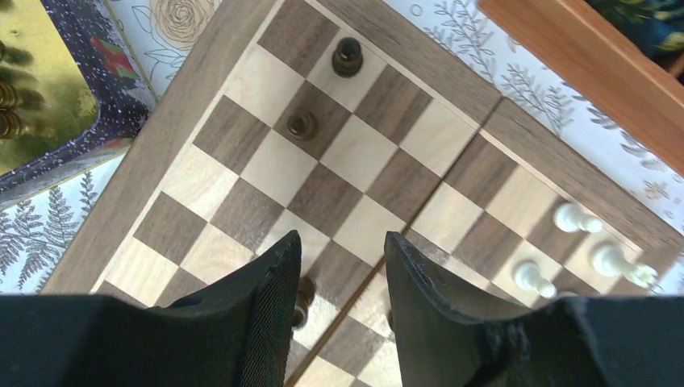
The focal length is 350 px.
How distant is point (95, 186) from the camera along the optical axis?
0.681 feet

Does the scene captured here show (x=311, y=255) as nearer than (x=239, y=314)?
No

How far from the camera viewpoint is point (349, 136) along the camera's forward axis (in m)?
0.182

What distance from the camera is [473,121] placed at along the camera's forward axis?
0.182 m

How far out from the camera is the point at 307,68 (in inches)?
6.93

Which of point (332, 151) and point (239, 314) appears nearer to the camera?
point (239, 314)

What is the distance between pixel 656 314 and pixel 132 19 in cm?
24.5

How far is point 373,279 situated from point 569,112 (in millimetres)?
156

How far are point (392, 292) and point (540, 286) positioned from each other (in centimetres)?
10.1

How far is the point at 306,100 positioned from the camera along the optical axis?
179 mm

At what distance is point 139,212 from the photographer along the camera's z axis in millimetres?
186

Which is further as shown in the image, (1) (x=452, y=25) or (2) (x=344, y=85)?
(1) (x=452, y=25)

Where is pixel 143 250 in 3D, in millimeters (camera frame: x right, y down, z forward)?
(-110, 29, 189)

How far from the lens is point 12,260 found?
8.38 inches

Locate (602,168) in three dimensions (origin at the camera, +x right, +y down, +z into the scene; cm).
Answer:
(16.1, -1.8, 21.6)

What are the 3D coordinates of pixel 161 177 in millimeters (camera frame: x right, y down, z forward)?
(-97, -10, 183)

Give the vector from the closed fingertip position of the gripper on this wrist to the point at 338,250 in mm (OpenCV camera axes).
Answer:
(-3, 11, 42)

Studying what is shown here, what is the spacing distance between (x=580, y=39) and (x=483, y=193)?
0.086 m

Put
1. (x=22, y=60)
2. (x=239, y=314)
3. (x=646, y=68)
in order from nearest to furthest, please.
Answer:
(x=239, y=314) → (x=646, y=68) → (x=22, y=60)

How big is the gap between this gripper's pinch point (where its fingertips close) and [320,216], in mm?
42

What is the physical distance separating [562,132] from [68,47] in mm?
258

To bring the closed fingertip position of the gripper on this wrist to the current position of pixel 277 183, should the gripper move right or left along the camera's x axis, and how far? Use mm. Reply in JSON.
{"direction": "left", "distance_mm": 35}

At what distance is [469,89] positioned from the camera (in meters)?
0.180

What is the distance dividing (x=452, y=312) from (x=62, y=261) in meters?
0.215

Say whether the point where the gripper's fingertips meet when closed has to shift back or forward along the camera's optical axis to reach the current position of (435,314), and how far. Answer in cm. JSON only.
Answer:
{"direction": "back", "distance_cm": 8.5}

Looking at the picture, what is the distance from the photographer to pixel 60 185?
206mm

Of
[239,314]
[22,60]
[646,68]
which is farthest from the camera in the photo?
[22,60]
